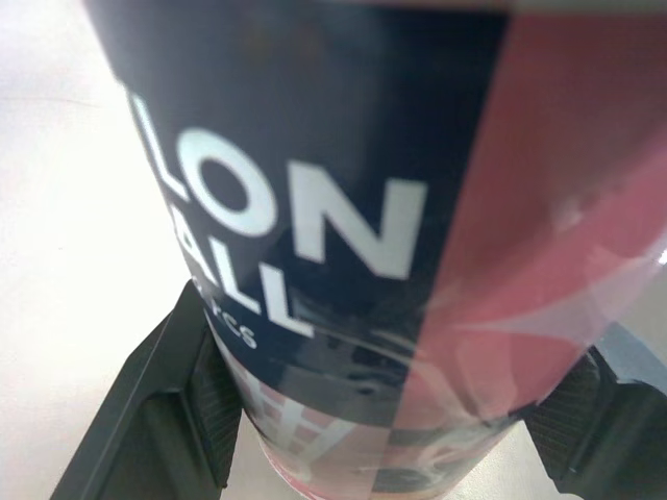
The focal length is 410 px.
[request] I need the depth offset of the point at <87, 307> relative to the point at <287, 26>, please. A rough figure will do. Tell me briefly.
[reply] It's 90 millimeters farther away.
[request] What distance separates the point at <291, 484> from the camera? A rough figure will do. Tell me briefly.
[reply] That's 85 millimeters.
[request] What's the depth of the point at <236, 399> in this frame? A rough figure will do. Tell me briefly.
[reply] It's roughly 73 millimeters from the lens.
